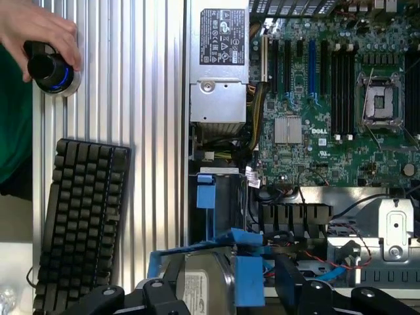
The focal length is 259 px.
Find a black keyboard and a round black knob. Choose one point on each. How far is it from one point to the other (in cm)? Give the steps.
Black keyboard: pixel (82, 217), depth ≈ 41.8 cm
Round black knob: pixel (52, 71), depth ≈ 39.3 cm
Gap in the image plane ≈ 23.2 cm
Depth gap = 41.8 − 39.3 = 2.5 cm
Distance = √(gap in the image plane² + depth gap²) = √(23.2² + 2.5²) = 23.3 cm
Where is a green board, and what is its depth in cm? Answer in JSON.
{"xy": [327, 99], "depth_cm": 42.5}
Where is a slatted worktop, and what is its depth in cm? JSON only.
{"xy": [151, 99], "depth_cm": 45.3}
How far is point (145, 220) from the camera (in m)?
0.455
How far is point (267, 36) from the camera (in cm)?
42.1
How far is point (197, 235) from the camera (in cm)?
33.7
